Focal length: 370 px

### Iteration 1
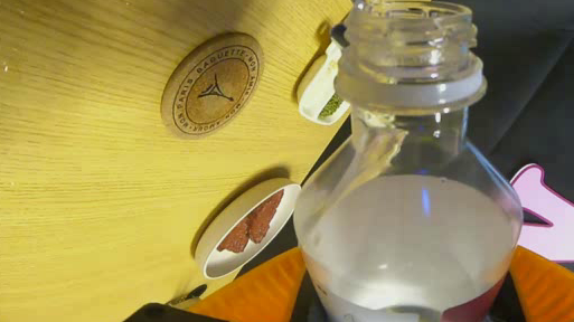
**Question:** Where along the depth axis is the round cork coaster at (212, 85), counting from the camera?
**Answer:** The camera is 263 mm from the round cork coaster at (212, 85).

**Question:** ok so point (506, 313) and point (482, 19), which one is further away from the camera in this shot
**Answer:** Point (482, 19), by depth.

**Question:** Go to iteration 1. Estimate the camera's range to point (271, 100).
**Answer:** Around 349 mm.

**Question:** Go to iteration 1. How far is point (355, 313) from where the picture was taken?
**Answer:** Point (355, 313) sits about 102 mm away.


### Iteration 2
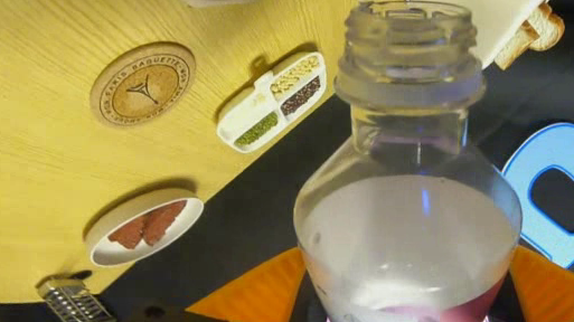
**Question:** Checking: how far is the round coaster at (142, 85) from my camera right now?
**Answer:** Its depth is about 274 mm.

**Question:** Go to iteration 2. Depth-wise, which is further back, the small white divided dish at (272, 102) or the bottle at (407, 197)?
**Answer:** Looks like the small white divided dish.

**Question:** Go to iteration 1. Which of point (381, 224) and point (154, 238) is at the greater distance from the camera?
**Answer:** Point (154, 238), by depth.


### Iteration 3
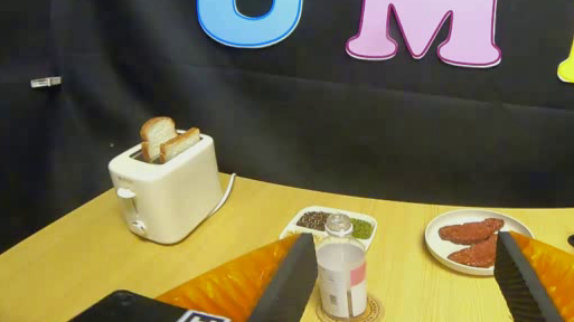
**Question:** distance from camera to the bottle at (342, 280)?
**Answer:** The bottle at (342, 280) sits about 405 mm away.

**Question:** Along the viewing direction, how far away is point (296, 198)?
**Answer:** 787 mm from the camera.

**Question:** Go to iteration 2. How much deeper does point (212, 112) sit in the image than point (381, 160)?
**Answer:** Roughly 301 mm farther from the camera.

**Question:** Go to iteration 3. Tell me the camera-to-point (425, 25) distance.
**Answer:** Estimated at 684 mm.

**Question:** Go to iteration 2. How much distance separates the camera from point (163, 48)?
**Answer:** Looks like 256 mm.

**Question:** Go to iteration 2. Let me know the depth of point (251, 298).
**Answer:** Its depth is about 112 mm.

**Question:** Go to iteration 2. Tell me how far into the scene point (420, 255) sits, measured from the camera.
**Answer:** Around 83 mm.

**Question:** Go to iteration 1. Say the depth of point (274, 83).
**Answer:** Its depth is about 334 mm.

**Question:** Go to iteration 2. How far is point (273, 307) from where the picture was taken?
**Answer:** 107 mm, roughly.

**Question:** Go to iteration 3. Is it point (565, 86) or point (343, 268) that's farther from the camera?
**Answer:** Point (565, 86) lies farther out.

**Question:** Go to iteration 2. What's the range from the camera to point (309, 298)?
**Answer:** Depth: 112 mm.

